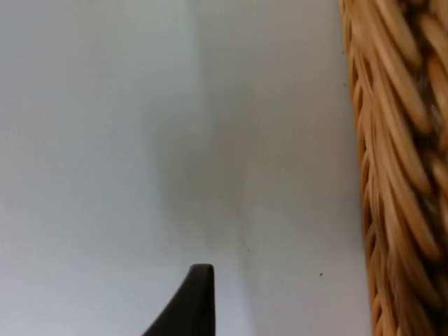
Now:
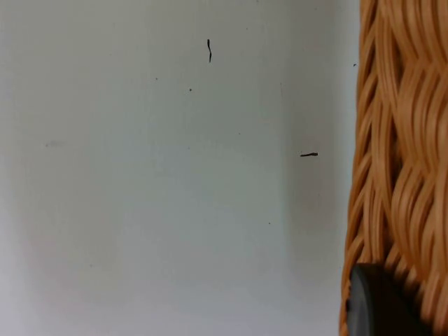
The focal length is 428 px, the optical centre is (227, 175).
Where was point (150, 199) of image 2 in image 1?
out of view
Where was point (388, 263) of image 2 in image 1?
moved
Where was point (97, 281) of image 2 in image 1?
out of view
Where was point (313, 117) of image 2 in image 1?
out of view
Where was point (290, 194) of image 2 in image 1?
out of view
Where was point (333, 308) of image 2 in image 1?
out of view
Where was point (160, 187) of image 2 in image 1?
out of view
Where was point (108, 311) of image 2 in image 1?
out of view
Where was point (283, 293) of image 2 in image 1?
out of view
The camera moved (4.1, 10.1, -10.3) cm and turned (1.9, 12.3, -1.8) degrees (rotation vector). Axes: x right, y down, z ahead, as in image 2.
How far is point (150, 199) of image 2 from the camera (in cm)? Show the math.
Match in image 1: out of view, so can't triangulate
Depth ≈ 26.6 cm
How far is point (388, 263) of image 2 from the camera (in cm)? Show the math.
Match in image 1: it moved, so can't triangulate
Depth ≈ 12.6 cm
